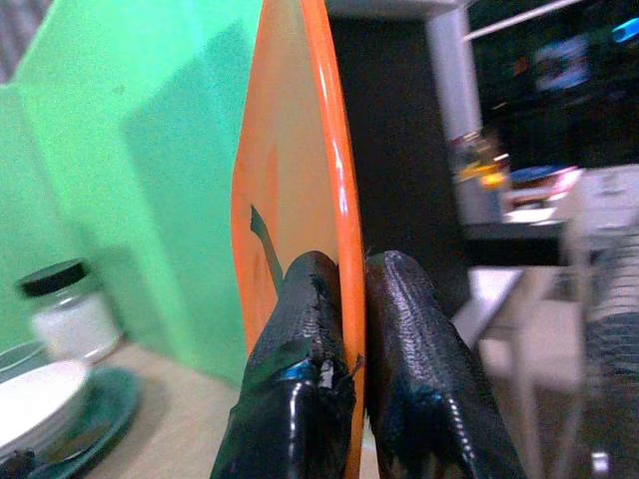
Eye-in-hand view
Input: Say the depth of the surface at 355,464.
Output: 6.7cm
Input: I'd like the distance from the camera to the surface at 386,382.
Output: 6.1cm
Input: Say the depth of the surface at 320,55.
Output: 7.2cm
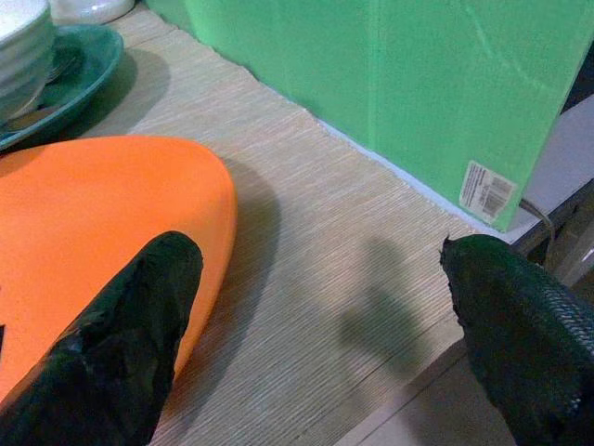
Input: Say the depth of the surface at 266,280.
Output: 16.5cm
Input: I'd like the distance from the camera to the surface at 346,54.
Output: 18.8cm
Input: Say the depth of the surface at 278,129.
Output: 24.1cm
